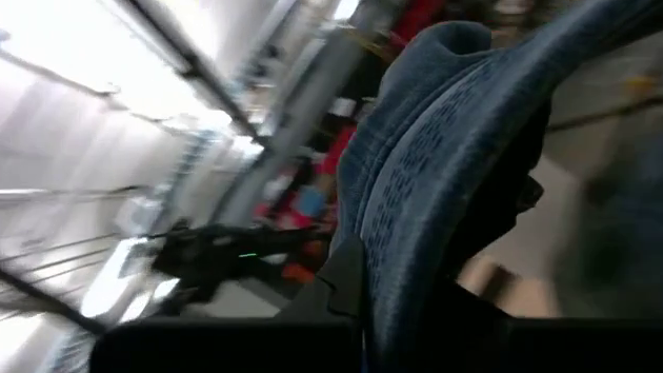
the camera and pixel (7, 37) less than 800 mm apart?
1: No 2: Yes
1
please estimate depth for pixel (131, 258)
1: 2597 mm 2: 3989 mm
2
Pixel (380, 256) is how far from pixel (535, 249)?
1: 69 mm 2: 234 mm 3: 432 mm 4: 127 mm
3
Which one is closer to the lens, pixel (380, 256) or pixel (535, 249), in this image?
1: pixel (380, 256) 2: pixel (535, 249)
1
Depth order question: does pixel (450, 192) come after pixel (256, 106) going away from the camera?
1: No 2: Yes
1
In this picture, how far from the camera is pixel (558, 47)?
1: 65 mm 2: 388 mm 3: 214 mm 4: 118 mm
1
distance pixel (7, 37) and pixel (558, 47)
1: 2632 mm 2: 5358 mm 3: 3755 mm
1
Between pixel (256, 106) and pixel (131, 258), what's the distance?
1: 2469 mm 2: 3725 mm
1
